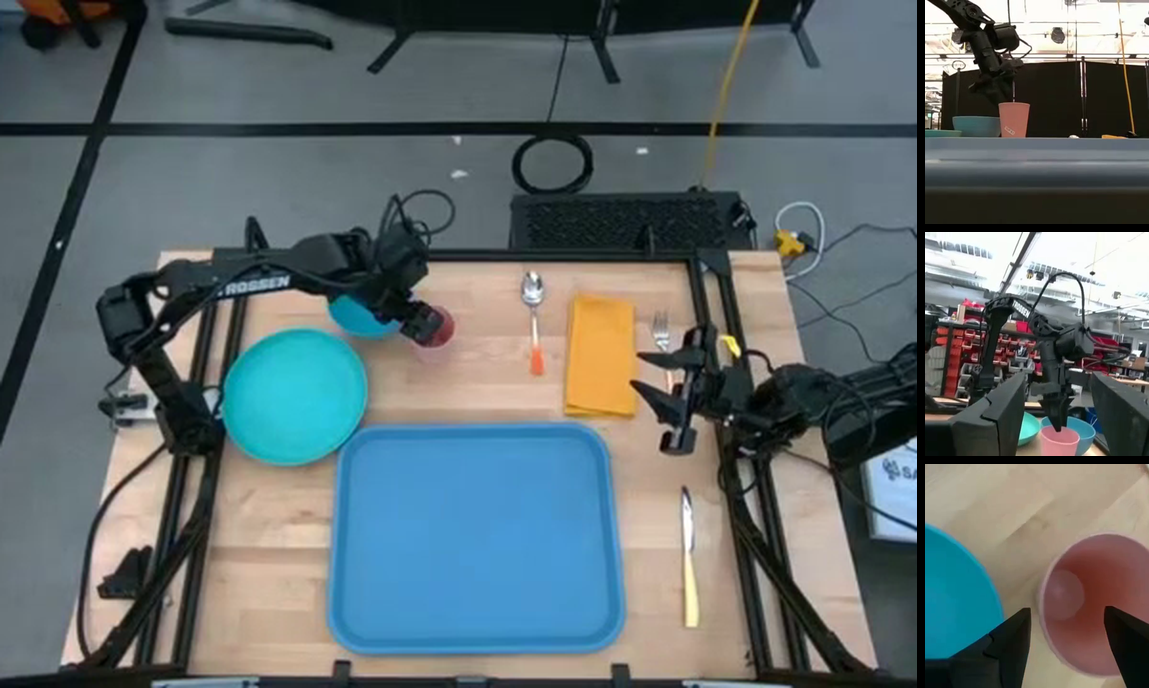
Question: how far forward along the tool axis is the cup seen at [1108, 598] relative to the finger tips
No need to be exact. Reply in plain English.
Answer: 6 cm.

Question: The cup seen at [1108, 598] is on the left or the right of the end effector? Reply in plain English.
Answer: That's right.

